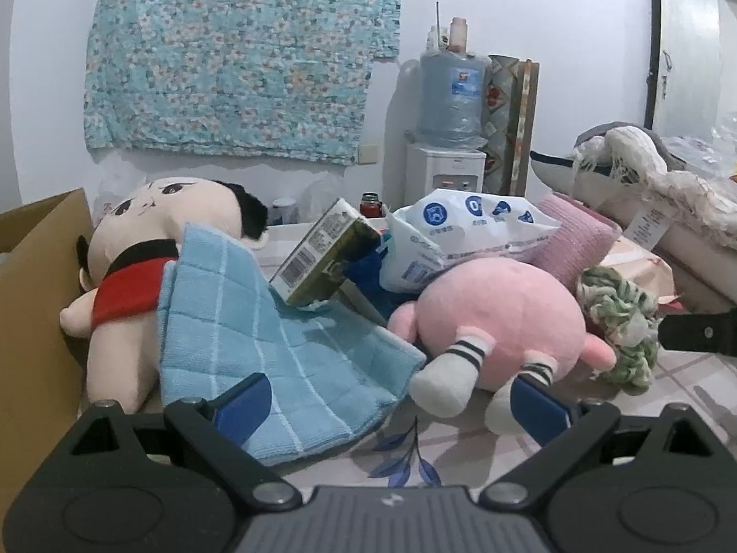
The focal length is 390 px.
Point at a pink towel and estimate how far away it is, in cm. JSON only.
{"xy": [572, 241], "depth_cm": 26.1}
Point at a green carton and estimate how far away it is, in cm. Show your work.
Pixel: (330, 253)
Endpoints: (286, 303), (360, 214)
Size in pixels = sqrt((360 - 286)^2 + (303 - 214)^2) = 116 px
Real size ≈ 7.3 cm
Distance = focal length * real size / size in pixels = 390 * 7.3 / 116 = 24.5 cm
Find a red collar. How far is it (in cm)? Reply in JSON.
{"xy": [143, 263], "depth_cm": 20.5}
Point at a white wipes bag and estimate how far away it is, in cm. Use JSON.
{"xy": [456, 237], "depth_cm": 22.2}
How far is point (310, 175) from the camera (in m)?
1.687
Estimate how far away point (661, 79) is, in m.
1.703
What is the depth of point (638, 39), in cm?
162.2
